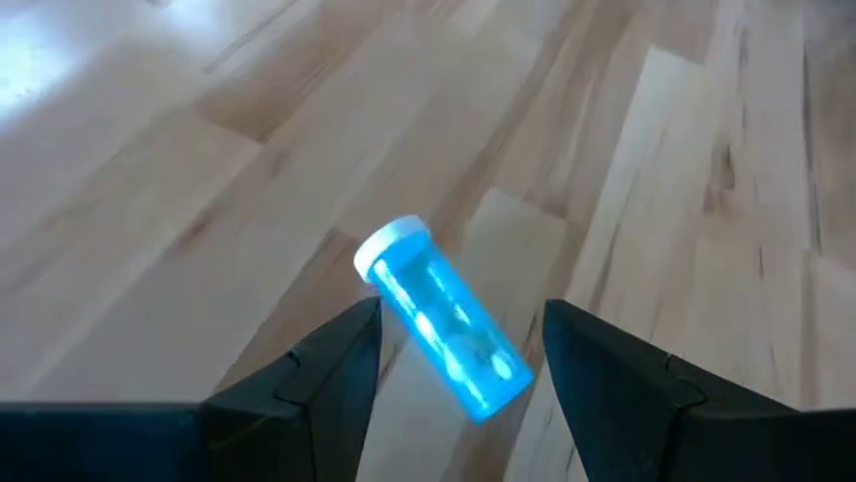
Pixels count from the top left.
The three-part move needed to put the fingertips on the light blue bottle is 7 mm to the left, 12 mm down and 20 mm forward.
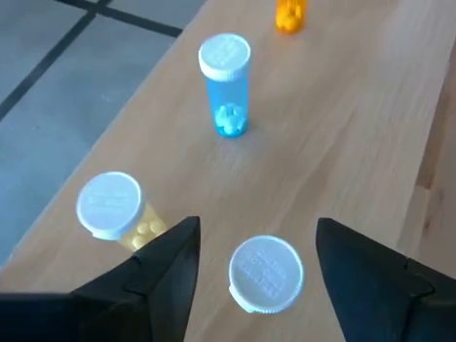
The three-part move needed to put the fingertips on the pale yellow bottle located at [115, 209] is 59 mm to the left, 1 mm up and 18 mm forward.
